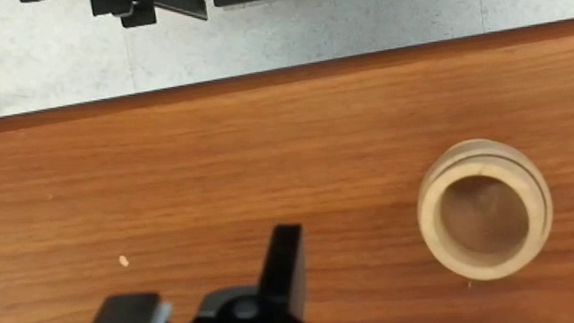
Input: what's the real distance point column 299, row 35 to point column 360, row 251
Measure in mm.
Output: 785 millimetres.
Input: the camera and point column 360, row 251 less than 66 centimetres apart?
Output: Yes.
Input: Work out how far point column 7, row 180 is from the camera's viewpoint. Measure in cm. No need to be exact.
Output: 32 centimetres.
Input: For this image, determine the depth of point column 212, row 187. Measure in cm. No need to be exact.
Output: 29 centimetres.
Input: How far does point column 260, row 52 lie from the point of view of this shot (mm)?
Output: 1043 millimetres.
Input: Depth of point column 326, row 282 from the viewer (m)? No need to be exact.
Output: 0.28 metres.
